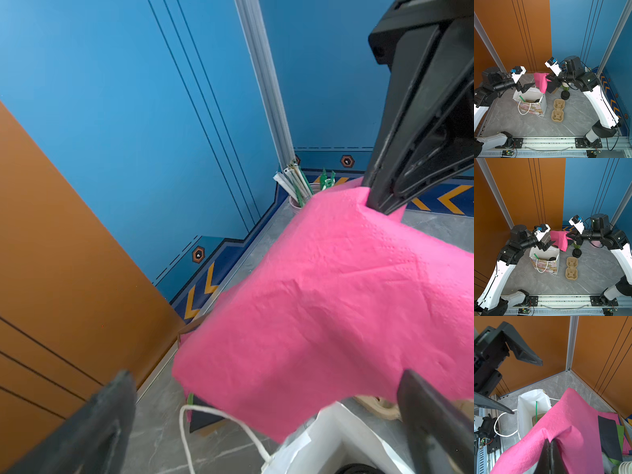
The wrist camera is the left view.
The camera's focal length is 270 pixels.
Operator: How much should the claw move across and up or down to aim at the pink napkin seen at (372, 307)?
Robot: Go 4.7 centimeters to the right and 0.6 centimeters up.
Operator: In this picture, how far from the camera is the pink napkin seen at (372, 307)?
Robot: Looks like 11.9 centimeters.
